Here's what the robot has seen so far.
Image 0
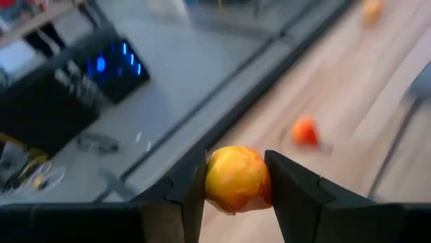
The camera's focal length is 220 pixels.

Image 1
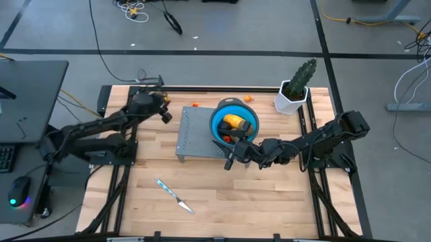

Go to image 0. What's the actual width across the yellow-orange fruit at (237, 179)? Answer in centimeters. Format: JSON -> {"value_cm": 2.7}
